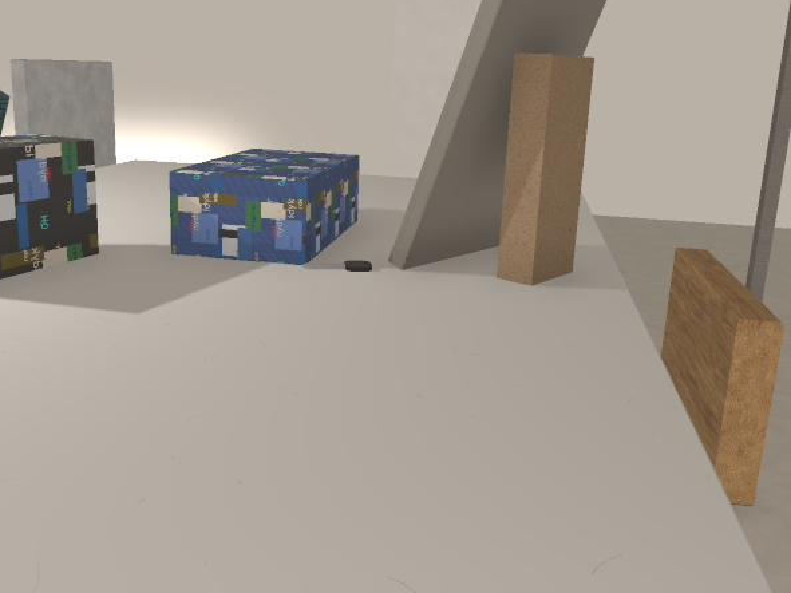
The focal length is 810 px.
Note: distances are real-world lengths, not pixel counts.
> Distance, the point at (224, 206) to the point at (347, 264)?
4 inches
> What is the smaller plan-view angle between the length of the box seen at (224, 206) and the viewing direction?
8°
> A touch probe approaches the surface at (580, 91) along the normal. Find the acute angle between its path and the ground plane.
0°
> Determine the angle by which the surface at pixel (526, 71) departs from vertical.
0°
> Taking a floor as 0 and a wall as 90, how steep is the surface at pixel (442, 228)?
70°
